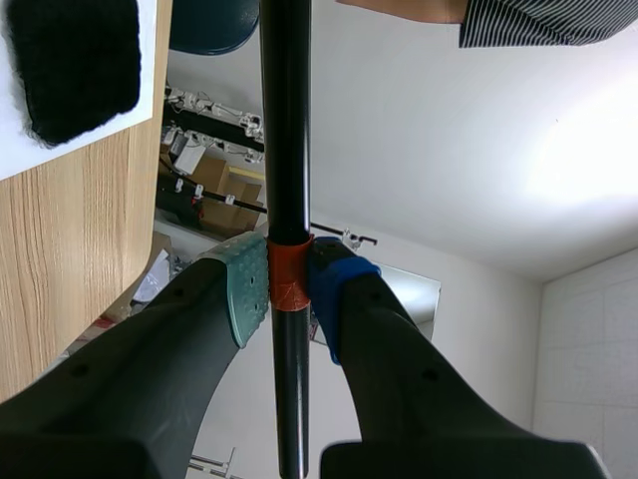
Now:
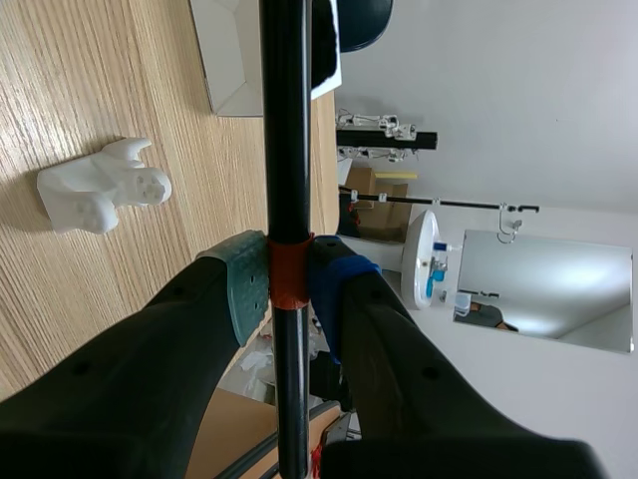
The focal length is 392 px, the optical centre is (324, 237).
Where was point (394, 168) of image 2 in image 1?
[250, 167]
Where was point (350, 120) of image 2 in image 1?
[209, 107]
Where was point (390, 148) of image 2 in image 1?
[248, 147]
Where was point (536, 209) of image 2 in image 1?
[374, 241]
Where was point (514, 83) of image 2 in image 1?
[378, 118]
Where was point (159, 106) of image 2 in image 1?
out of view
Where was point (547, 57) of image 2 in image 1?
[410, 103]
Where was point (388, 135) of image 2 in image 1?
[248, 134]
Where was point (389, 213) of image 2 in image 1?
[235, 215]
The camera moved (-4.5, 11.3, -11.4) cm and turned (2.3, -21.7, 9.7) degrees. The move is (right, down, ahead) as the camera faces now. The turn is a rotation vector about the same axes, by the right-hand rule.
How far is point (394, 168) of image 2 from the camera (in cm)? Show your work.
Match in image 1: (250, 167)
Lens distortion: small
With the camera's turn undone = (250, 167) rotated by (-2.3, 21.7, -9.7) degrees = (390, 184)
Parallax in y = 184 - 168 = 16 px
Pixels from centre = 184 - 237 = -53 px
Depth = (focal length * move down - pixels from centre * move ahead) / parallax = (392 * 11.3 - (-53) * (-11.4)) / 16 = (4429.6 - 604.2) / 16 = 3825.4 / 16 = 239.1 cm
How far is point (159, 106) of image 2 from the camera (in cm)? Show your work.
Match in image 1: out of view, so can't triangulate
Estimated depth ~ 31.4 cm
